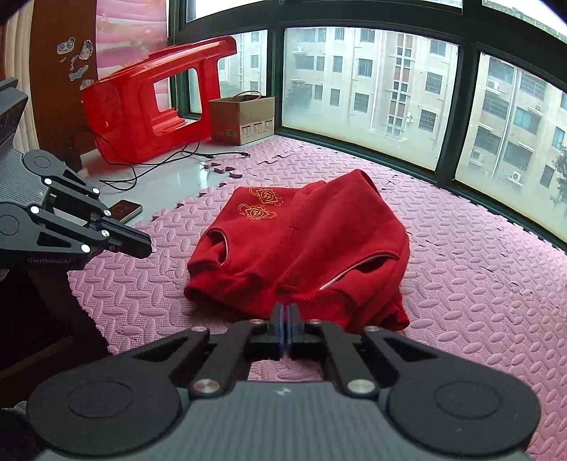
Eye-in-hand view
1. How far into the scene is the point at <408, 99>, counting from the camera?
23.1 inches
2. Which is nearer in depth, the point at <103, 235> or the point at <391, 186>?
the point at <103, 235>
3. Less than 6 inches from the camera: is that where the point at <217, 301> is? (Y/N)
N
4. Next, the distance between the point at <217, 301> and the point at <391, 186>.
18.3 inches
